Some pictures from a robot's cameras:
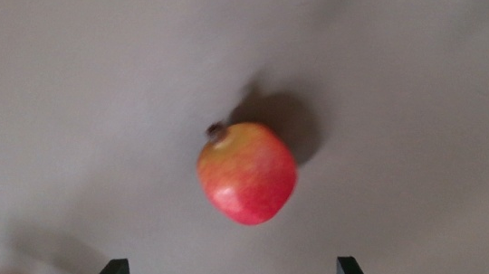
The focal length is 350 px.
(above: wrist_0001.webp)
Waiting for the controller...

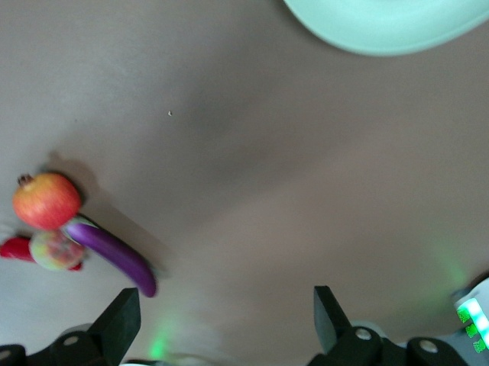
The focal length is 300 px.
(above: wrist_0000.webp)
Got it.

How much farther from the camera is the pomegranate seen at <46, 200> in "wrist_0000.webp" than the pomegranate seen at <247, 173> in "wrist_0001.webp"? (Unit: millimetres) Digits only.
140
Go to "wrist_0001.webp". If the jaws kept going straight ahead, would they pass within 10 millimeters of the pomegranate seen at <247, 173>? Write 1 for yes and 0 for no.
0
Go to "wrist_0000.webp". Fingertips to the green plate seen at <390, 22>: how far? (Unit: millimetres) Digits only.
254
